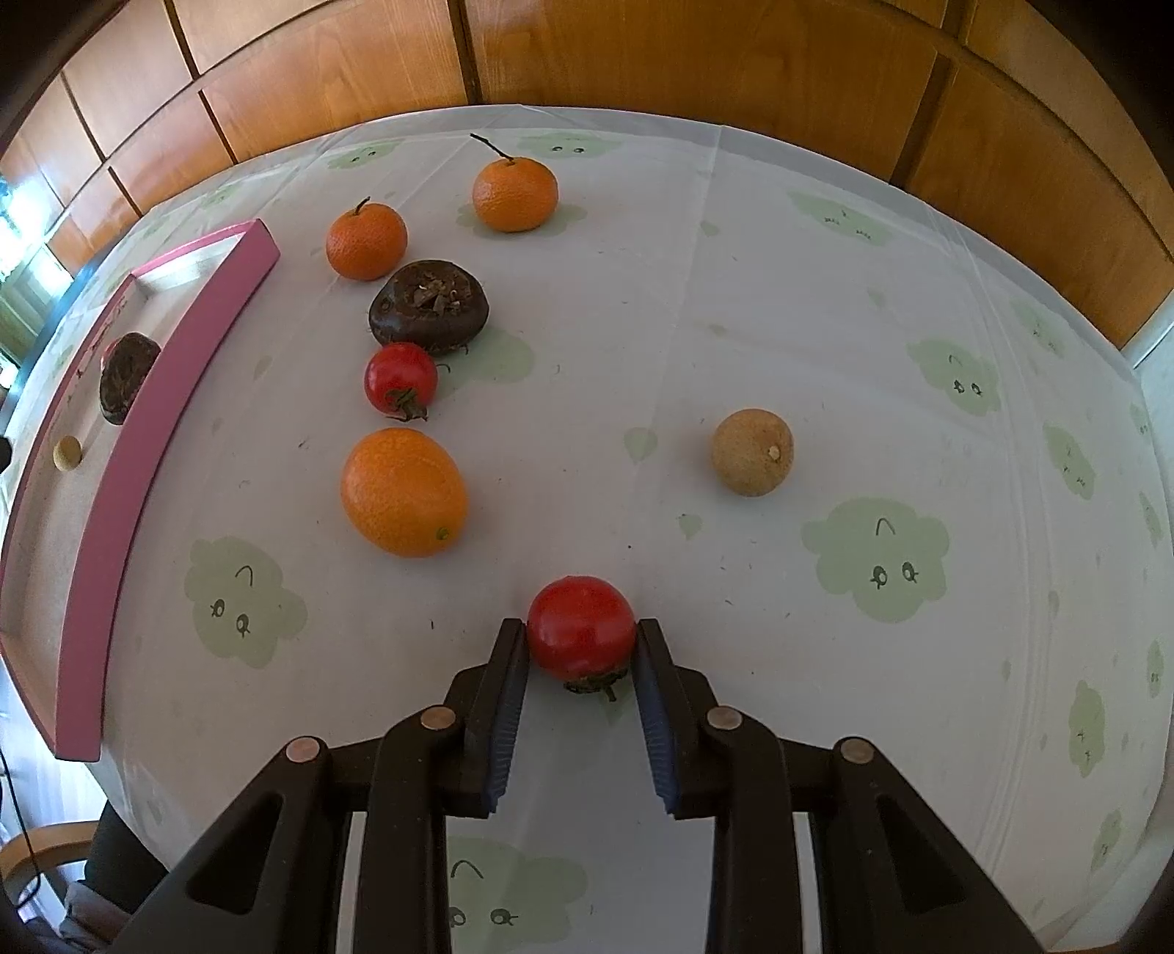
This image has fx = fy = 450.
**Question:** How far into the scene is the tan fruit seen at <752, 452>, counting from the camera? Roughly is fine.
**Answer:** 12 cm.

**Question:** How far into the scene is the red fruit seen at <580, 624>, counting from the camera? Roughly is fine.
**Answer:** 11 cm.

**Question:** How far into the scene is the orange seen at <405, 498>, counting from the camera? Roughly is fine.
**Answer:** 11 cm.

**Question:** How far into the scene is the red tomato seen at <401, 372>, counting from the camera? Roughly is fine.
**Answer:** 14 cm.

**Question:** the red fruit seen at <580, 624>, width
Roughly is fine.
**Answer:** 3 cm.

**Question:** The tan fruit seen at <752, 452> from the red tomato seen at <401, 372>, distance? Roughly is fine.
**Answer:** 11 cm.

